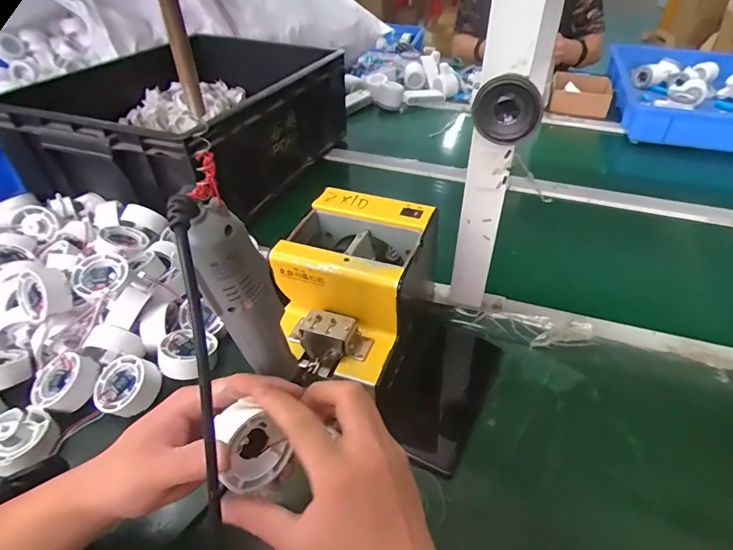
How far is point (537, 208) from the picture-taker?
3.696 ft

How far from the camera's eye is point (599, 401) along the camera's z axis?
1.377 ft

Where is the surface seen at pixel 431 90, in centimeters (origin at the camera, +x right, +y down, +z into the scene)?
(16.9, -47.2, 110.4)

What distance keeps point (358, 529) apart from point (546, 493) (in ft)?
0.688

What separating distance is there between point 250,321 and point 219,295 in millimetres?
35

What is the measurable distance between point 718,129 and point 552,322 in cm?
69.2

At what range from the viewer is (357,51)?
117.4cm

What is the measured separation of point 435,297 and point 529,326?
0.386ft

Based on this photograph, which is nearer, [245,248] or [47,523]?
[245,248]

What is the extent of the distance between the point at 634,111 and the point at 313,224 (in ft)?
2.613

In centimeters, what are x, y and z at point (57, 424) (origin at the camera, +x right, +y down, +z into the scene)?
(-28.8, 14.0, 43.7)

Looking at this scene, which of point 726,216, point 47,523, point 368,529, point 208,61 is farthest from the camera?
point 208,61

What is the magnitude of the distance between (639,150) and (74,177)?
3.621 ft

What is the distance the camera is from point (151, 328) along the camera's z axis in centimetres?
47.5

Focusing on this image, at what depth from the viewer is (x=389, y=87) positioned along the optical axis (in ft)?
3.374

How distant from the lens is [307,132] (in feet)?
2.640

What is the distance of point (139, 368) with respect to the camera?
0.441 metres

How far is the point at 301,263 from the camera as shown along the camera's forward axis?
38.4 centimetres

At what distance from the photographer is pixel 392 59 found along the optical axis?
1317mm

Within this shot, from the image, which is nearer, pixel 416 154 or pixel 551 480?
pixel 551 480

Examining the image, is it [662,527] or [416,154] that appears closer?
[662,527]

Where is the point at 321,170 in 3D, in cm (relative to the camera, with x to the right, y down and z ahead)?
(-8.5, -20.4, 86.3)

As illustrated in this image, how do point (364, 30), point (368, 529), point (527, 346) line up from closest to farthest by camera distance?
point (368, 529) → point (527, 346) → point (364, 30)
